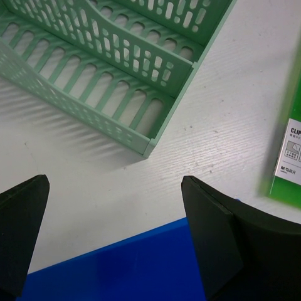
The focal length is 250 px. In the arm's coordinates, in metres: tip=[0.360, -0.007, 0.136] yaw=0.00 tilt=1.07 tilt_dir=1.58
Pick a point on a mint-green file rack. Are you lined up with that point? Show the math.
Mint-green file rack: at (110, 75)
Spot straight below the gripper: (120, 189)
Error right in the picture ≈ -0.012 m
Error up in the picture ≈ 0.139 m
Picture right, in the arm's axes = (cos(yaw), sin(yaw)) = (cos(0.00), sin(0.00)) = (1.000, 0.000)
Picture up, in the arm's axes = (-sin(yaw), cos(yaw)) = (0.000, 1.000)
Move = error right × picture right + error up × picture up = -0.012 × (1.000, 0.000) + 0.139 × (0.000, 1.000) = (-0.012, 0.139) m
New position = tip + move = (0.360, -0.007) + (-0.012, 0.139) = (0.348, 0.132) m
Distance to move = √((-0.012)² + 0.139²) = 0.140 m
Lined up (within 0.02 m)? 0.140 ≥ 0.02, so no
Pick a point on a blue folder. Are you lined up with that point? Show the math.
Blue folder: at (128, 266)
Spot straight below the gripper: (120, 189)
Error right in the picture ≈ 0.008 m
Error up in the picture ≈ -0.084 m
Picture right, in the arm's axes = (cos(yaw), sin(yaw)) = (cos(0.00), sin(0.00)) = (1.000, 0.000)
Picture up, in the arm's axes = (-sin(yaw), cos(yaw)) = (0.000, 1.000)
Move = error right × picture right + error up × picture up = 0.008 × (1.000, 0.000) + (-0.084) × (0.000, 1.000) = (0.008, -0.084) m
New position = tip + move = (0.360, -0.007) + (0.008, -0.084) = (0.368, -0.091) m
Distance to move = √(0.008² + (-0.084)²) = 0.084 m
Lined up (within 0.02 m)? 0.084 ≥ 0.02, so no
